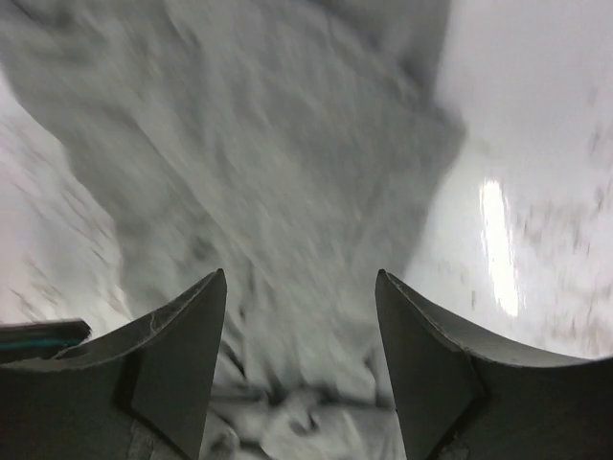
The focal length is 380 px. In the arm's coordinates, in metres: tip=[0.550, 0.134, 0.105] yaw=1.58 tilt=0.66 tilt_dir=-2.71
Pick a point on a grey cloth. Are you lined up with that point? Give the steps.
Grey cloth: pixel (247, 143)
Where the gripper would land, going straight down: (345, 227)
Offset right in the picture ~ -0.062 m
Offset up in the picture ~ 0.051 m
Picture right, in the arm's axes = (cos(yaw), sin(yaw)) = (cos(1.58), sin(1.58)) = (-0.009, 1.000)
Picture up, in the arm's axes = (-sin(yaw), cos(yaw)) = (-1.000, -0.009)
Move = offset right * picture right + offset up * picture up = -0.062 * (-0.009, 1.000) + 0.051 * (-1.000, -0.009) = (-0.050, -0.062) m
Goal = tip + move = (0.550, 0.134) + (-0.050, -0.062) = (0.500, 0.072) m
Distance to move = sqrt((-0.050)**2 + (-0.062)**2) = 0.080 m
Lined up (within 0.02 m)? 0.080 >= 0.02, so no
